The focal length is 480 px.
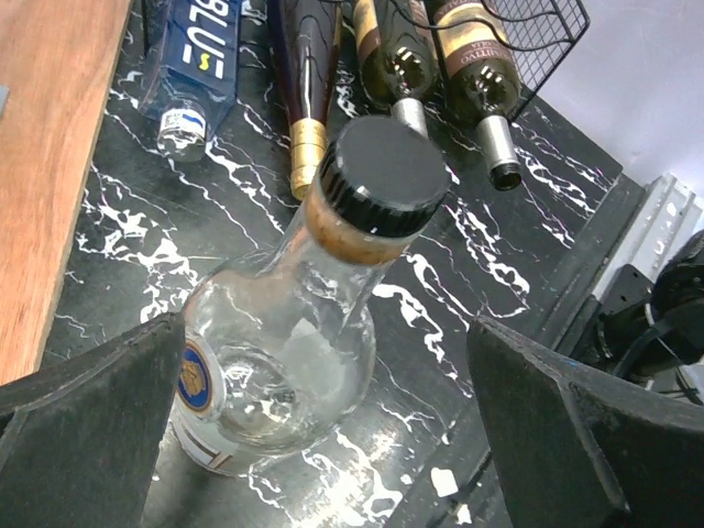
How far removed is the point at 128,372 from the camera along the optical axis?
10.7 cm

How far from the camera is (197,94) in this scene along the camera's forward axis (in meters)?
0.335

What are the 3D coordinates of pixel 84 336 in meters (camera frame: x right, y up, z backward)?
(-0.175, -0.047, -0.300)

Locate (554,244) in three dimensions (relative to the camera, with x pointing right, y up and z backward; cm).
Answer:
(20.6, 2.0, -49.2)

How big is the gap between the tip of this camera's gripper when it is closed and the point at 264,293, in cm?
2.2

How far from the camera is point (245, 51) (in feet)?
1.552

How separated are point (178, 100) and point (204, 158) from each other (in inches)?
2.77

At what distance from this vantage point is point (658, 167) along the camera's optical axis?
2.031 ft

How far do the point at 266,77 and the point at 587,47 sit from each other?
0.393 m

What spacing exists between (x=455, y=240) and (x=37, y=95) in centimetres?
36.9

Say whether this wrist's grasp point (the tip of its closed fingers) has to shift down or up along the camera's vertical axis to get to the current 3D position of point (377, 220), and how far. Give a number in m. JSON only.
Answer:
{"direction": "up", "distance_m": 0.028}

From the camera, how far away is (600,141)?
62.7 cm

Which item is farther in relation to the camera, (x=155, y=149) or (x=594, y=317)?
(x=594, y=317)

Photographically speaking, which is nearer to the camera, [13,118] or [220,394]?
[220,394]

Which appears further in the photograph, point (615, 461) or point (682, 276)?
point (682, 276)

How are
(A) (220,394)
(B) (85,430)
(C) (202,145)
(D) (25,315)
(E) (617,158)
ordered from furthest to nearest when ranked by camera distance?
(E) (617,158) > (C) (202,145) > (D) (25,315) > (A) (220,394) > (B) (85,430)

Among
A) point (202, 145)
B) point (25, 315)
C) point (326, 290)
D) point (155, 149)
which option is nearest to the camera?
point (326, 290)

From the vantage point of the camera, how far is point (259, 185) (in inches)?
15.85

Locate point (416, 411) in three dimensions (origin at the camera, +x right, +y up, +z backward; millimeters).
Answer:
(47, -110, -355)

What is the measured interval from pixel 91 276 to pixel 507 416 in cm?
29.8

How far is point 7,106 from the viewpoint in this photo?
1.123 feet

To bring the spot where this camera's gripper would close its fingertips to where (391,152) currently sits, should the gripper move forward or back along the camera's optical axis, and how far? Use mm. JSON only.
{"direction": "back", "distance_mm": 43}

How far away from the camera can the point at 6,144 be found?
0.329 m

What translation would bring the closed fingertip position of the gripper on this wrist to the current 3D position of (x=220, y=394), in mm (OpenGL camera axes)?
(-39, -28, -21)

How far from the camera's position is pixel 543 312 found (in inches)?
17.54

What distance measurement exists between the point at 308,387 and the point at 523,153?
1.513ft

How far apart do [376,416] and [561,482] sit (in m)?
0.261
